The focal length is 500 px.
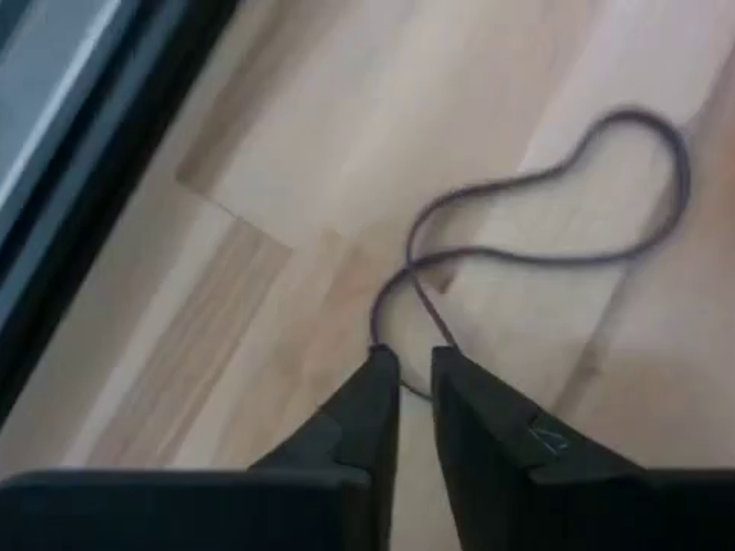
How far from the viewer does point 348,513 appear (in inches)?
1.53

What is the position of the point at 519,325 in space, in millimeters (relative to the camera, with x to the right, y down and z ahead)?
(40, 13, 130)

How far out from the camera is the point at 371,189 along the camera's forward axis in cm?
14.0

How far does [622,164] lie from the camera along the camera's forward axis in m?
0.13

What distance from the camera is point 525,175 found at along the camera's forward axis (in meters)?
0.13

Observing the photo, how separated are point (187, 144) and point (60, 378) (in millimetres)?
80

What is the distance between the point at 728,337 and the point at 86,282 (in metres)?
0.18

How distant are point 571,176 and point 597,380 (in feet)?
0.18

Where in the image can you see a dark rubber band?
[550, 201]

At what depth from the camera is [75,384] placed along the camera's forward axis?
14.6cm

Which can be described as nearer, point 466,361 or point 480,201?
point 466,361

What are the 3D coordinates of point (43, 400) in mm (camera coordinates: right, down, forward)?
(-97, 37, 147)

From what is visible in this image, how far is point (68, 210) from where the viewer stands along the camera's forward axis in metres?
0.13

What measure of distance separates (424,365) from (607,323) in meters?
0.05

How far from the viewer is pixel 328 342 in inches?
5.40

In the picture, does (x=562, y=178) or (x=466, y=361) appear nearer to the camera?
(x=466, y=361)

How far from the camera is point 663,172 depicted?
0.13 meters

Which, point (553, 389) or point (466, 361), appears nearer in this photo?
point (466, 361)
